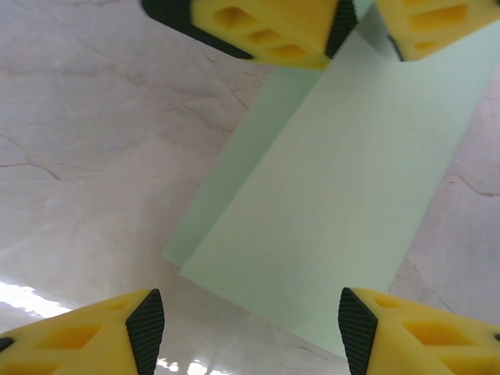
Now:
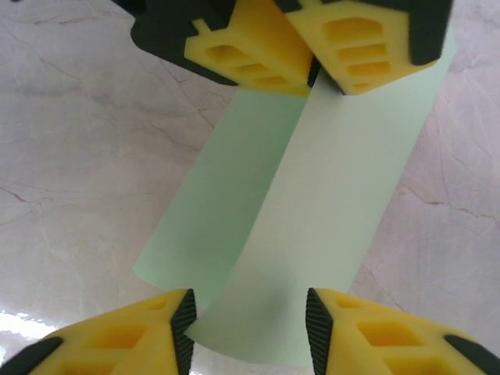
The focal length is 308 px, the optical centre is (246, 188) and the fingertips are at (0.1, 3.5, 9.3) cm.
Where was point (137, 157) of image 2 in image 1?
[169, 137]
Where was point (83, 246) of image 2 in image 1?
[115, 226]
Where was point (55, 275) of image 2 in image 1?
[87, 254]
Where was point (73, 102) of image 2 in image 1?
[108, 82]
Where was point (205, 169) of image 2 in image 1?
[238, 150]
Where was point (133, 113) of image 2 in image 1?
[166, 93]
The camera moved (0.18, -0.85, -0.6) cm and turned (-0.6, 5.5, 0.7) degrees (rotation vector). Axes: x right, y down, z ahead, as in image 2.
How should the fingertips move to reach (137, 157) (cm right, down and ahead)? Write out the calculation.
Match in image 1: (169, 137)
Lens distortion: small
With the camera's turn undone = (169, 137) rotated by (0.6, -5.5, -0.7) degrees = (136, 133)
Parallax in y = 133 - 157 = -24 px
Pixels from centre = 133 - 188 = -55 px
Depth = (focal length * move down - pixels from centre * move ahead) / parallax = (308 * (-0.85) - (-55) * (-0.6)) / (-24) = (-261.8 - 33) / (-24) = -294.8 / (-24) = 12.3 cm
Right of the camera = (x - centre x) * depth / focal length = (137 - 246) * 12.3 / 308 = -4.4 cm
Down from the camera = (y - centre y) * depth / focal length = (157 - 188) * 12.3 / 308 = -1.2 cm
Offset = (right, down, depth) - fingertips = (-4.4, -1.2, 12.3) - (0.1, 3.5, 9.3) = (-4.5, -4.7, 3.0) cm
Between the fingers? no
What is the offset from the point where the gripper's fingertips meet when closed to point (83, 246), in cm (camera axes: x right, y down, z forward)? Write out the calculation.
Match in image 1: (115, 226)
Lens distortion: small
With the camera's turn undone = (115, 226) rotated by (0.6, -5.5, -0.7) degrees = (79, 226)
Parallax in y = 226 - 246 = -20 px
Pixels from centre = 226 - 188 = 38 px
Depth = (focal length * move down - pixels from centre * move ahead) / parallax = (308 * (-0.85) - 38 * (-0.6)) / (-20) = (-261.8 - (-22.8)) / (-20) = -239 / (-20) = 11.9 cm
Right of the camera = (x - centre x) * depth / focal length = (83 - 246) * 11.9 / 308 = -6.3 cm
Down from the camera = (y - centre y) * depth / focal length = (246 - 188) * 11.9 / 308 = 2.2 cm
Offset = (right, down, depth) - fingertips = (-6.3, 2.2, 11.9) - (0.1, 3.5, 9.3) = (-6.4, -1.3, 2.6) cm
Between the fingers? no
